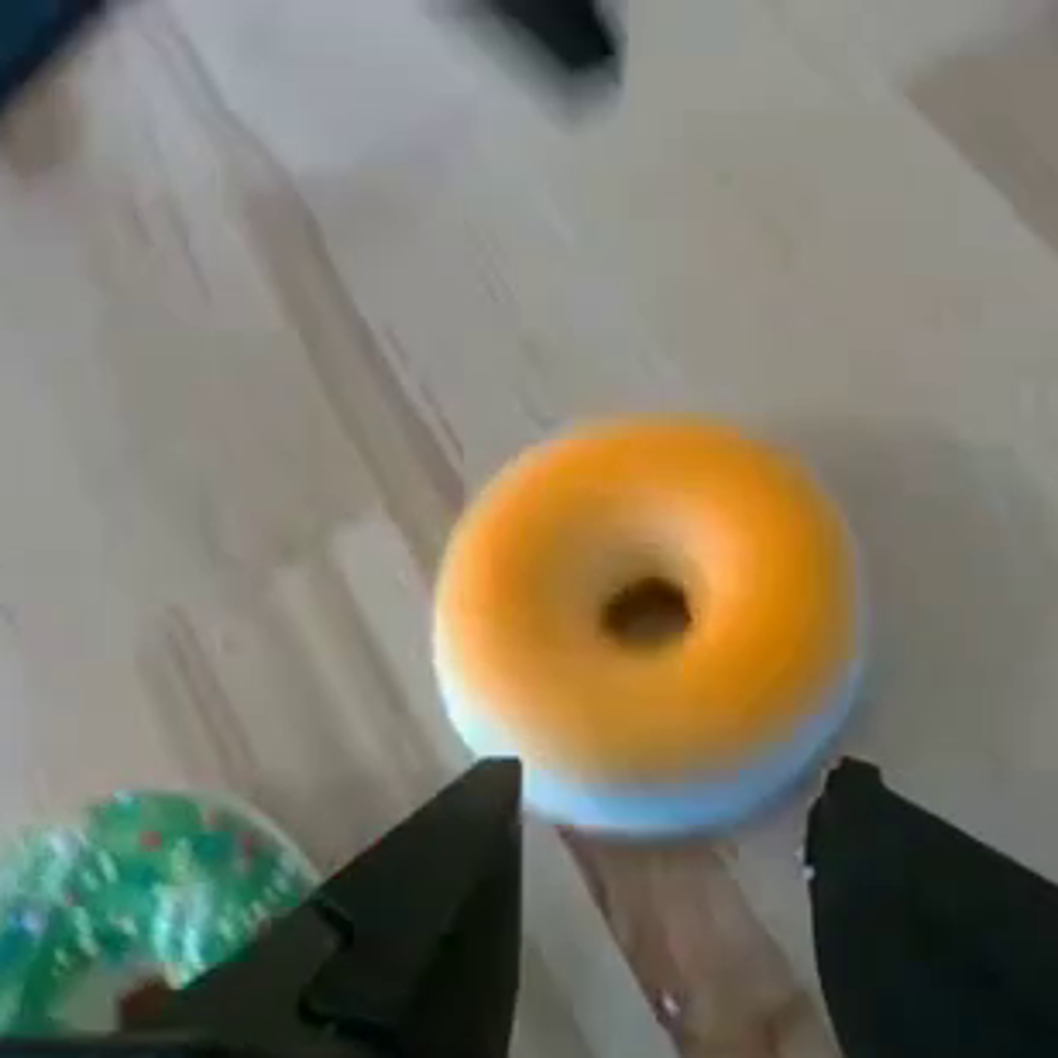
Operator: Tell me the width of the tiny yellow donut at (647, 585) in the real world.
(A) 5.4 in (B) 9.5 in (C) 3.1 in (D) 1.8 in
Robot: (D) 1.8 in
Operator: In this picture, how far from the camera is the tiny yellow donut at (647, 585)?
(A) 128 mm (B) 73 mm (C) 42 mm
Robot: (A) 128 mm
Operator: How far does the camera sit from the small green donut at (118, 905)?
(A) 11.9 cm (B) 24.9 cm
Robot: (A) 11.9 cm
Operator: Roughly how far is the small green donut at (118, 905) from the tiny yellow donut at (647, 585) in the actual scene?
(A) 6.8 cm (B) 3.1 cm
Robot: (A) 6.8 cm
